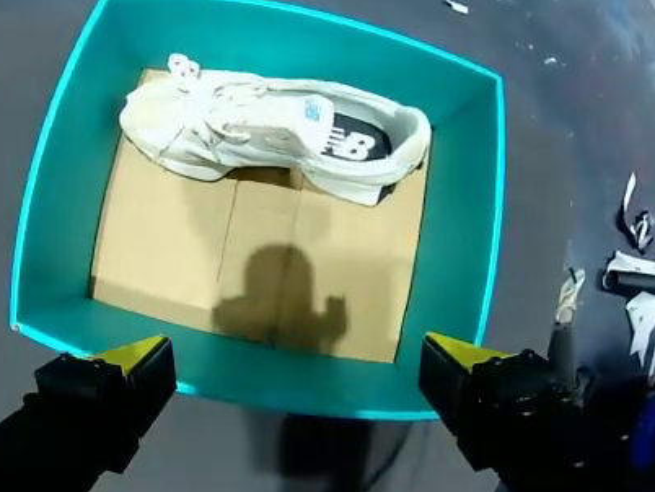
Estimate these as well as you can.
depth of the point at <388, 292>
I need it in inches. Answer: about 14.8 in
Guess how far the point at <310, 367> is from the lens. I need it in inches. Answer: about 12.3 in
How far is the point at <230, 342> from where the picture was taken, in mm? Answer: about 327 mm
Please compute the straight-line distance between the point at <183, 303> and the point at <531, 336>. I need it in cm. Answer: about 46.7 cm
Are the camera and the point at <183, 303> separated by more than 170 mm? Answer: yes
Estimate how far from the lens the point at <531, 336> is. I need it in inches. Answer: about 17.1 in
